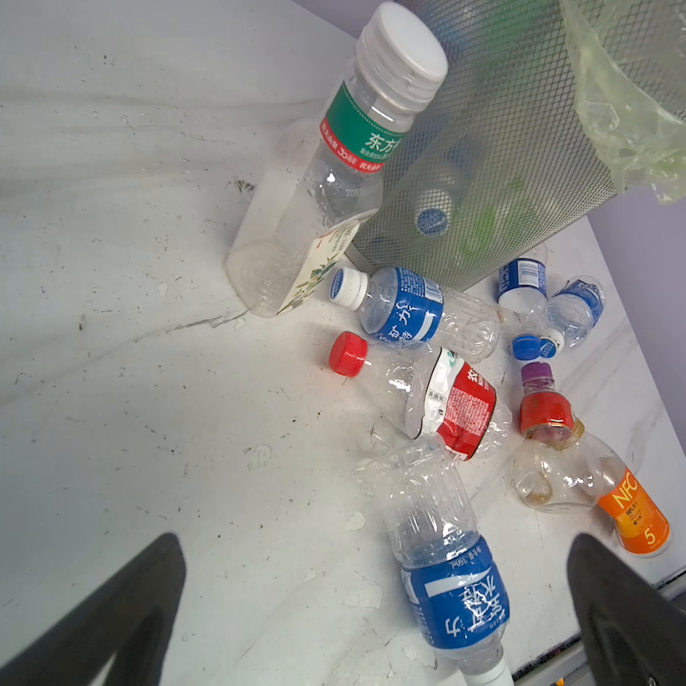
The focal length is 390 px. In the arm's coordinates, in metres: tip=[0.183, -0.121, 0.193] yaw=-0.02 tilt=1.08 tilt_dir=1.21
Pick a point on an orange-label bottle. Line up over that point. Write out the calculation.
Orange-label bottle: at (643, 527)
Spot straight below the gripper: (213, 567)
Gap right in the image: about 0.410 m
Gap up in the image: about 0.033 m
Image right, in the arm's axes = (cos(yaw), sin(yaw)) = (cos(-0.02), sin(-0.02)) = (1.000, -0.020)
Image up, in the arm's axes = (-sin(yaw), cos(yaw)) = (0.020, 1.000)
Move = gap right * image right + gap up * image up = 0.410 * (1.000, -0.020) + 0.033 * (0.020, 1.000) = (0.411, 0.025) m
New position = tip + move = (0.183, -0.121) + (0.411, 0.025) = (0.594, -0.096) m
Length of the move = sqrt(0.411^2 + 0.025^2) = 0.412 m
Lined up already (within 0.02 m)? 0.412 >= 0.02, so no
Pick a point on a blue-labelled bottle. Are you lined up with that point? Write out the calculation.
Blue-labelled bottle: at (410, 310)
Spot straight below the gripper: (213, 567)
Gap right in the image: about 0.108 m
Gap up in the image: about 0.171 m
Image right, in the arm's axes = (cos(yaw), sin(yaw)) = (cos(-0.02), sin(-0.02)) = (1.000, -0.020)
Image up, in the arm's axes = (-sin(yaw), cos(yaw)) = (0.020, 1.000)
Move = gap right * image right + gap up * image up = 0.108 * (1.000, -0.020) + 0.171 * (0.020, 1.000) = (0.111, 0.169) m
New position = tip + move = (0.183, -0.121) + (0.111, 0.169) = (0.294, 0.048) m
Length of the move = sqrt(0.111^2 + 0.169^2) = 0.202 m
Lined up (within 0.02 m)? 0.202 >= 0.02, so no
